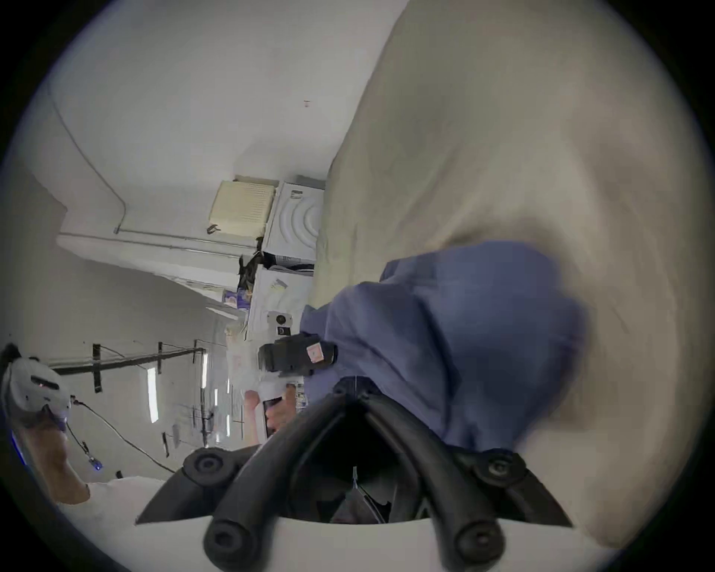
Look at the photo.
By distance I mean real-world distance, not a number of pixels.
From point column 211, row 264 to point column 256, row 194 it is ninety-eight centimetres.
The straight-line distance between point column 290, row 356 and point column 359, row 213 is twenty-nine centimetres.
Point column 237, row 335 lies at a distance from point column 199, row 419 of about four hundred twenty centimetres.
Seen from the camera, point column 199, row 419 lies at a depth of three hundred fifteen centimetres.
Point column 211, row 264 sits one hundred eighty-two centimetres from the camera.
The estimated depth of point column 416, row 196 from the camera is nineteen centimetres.
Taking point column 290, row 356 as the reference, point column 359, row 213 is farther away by sixteen centimetres.
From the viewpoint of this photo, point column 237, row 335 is one hundred nineteen centimetres away.
